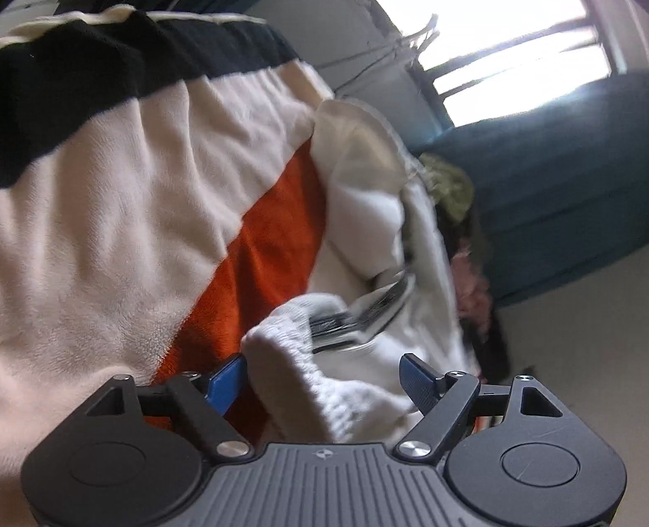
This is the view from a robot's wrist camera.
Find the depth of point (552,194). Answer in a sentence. Seen from the camera, point (552,194) lies at a depth of 151.5 cm.
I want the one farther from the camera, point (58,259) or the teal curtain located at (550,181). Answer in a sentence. Of point (58,259) and the teal curtain located at (550,181), the one sitting further away is the teal curtain located at (550,181).
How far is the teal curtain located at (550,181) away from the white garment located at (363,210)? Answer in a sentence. The direct distance between the teal curtain located at (550,181) and the white garment located at (363,210) works out to 180.9 cm.
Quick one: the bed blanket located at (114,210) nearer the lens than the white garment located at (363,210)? Yes
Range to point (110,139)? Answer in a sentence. The camera is separated from point (110,139) by 11.8 cm.
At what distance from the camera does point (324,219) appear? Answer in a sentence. From the lens, point (324,219) is about 31.8 cm away.
